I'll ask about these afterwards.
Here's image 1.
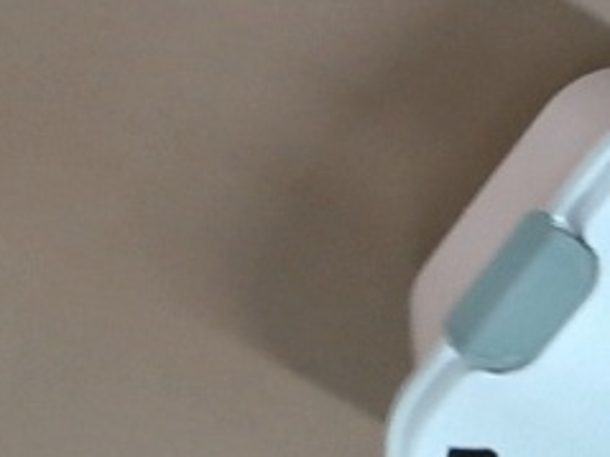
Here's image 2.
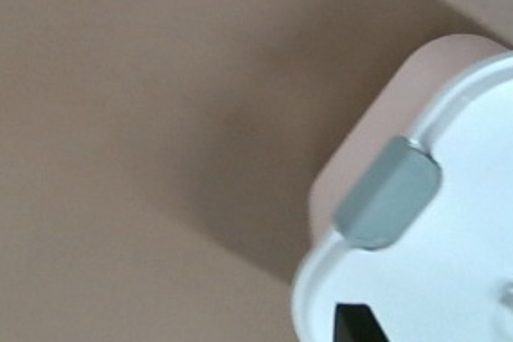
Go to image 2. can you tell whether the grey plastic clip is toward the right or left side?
right
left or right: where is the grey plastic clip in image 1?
right
